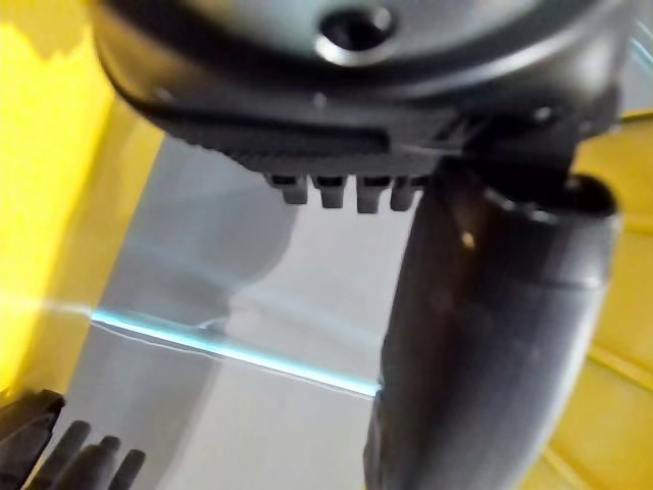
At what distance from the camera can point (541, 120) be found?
4.8 centimetres

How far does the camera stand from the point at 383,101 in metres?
0.045

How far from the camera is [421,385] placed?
60mm

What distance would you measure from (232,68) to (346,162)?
0.026 meters

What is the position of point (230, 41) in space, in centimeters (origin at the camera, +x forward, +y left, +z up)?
(4.0, 1.5, 2.9)

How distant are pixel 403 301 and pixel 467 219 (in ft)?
0.077

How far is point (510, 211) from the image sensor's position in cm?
4.4

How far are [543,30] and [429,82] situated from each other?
0.051 feet

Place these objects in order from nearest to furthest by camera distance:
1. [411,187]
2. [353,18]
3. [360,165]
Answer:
1. [353,18]
2. [360,165]
3. [411,187]

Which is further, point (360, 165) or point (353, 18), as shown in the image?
point (360, 165)

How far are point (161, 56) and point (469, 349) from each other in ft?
0.212

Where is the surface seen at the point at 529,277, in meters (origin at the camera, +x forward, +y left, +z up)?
(0.045, -0.028, -0.002)

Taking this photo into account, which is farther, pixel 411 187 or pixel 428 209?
pixel 411 187

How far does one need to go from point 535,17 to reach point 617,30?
13 millimetres

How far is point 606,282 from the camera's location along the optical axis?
0.149 feet

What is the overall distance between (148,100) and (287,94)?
0.072 ft

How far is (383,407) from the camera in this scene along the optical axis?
0.074 meters

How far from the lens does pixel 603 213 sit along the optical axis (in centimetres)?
4.3

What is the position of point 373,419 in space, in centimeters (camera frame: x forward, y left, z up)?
(8.1, -0.9, -4.2)

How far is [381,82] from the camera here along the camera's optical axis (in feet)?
0.143

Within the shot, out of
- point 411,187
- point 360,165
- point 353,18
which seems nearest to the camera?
point 353,18

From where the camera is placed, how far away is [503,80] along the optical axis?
0.043 metres
